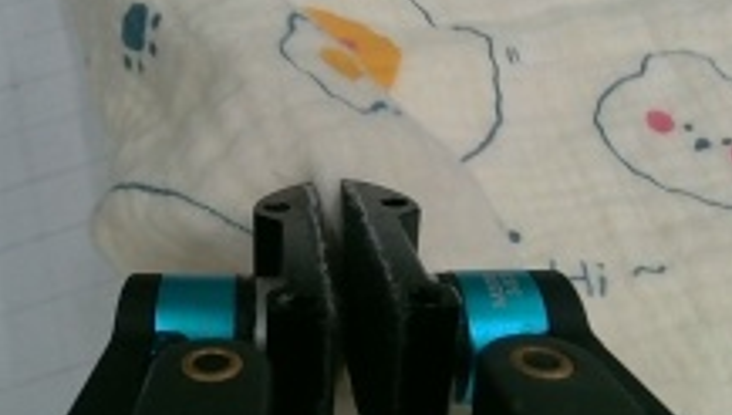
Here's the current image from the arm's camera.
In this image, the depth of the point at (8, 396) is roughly 16.1 centimeters.
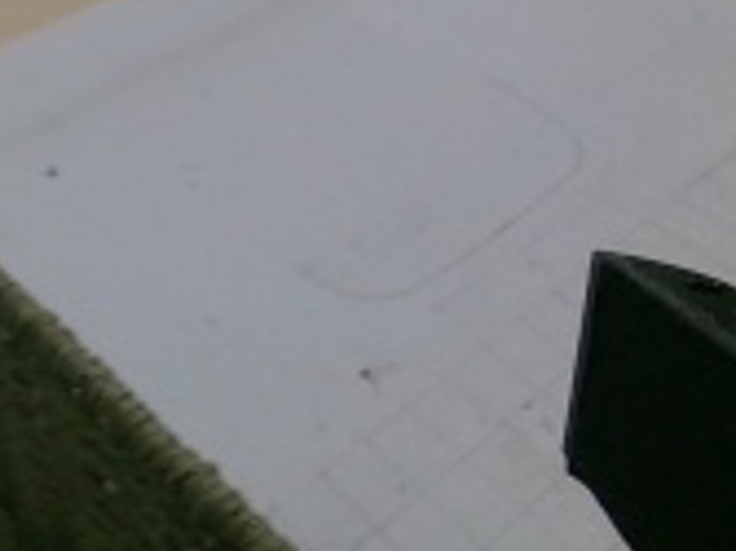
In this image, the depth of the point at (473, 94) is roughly 44.7 centimeters.
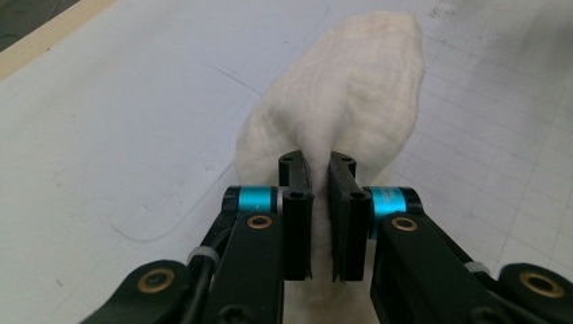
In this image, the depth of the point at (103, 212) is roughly 20.1 centimeters.
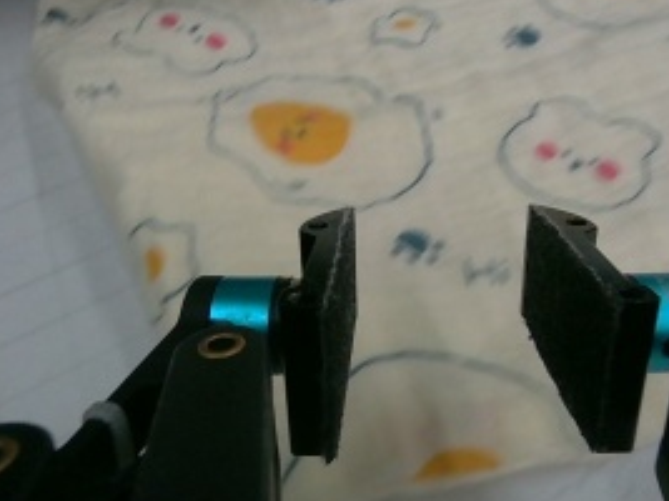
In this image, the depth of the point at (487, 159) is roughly 19.3 centimeters.
